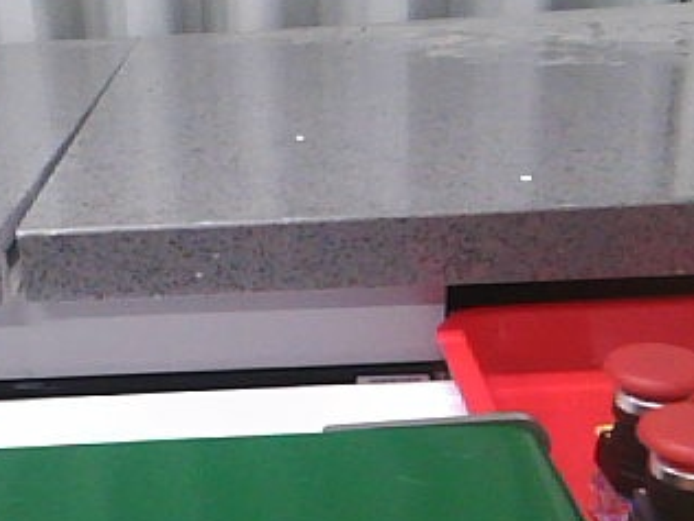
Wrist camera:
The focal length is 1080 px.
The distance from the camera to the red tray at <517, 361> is 57.2 centimetres.
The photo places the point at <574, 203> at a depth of 54.3 centimetres.
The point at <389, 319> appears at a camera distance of 56.7 centimetres.
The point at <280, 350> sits 57.2 centimetres from the camera.
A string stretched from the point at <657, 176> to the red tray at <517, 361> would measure 11.6 centimetres.
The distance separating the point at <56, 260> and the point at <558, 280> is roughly 25.4 centimetres.
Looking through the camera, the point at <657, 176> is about 57.8 centimetres away.
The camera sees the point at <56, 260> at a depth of 52.6 centimetres.
